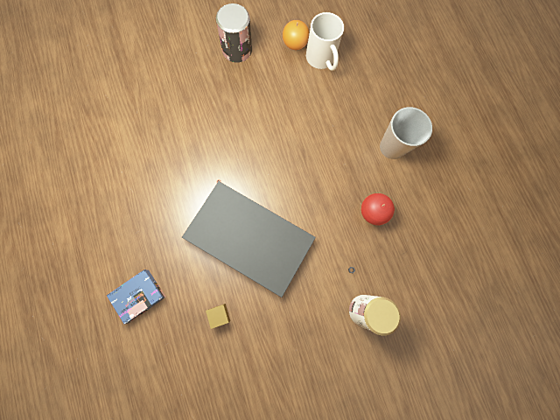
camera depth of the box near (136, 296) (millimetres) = 678
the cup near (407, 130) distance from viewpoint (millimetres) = 763
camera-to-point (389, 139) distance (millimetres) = 715
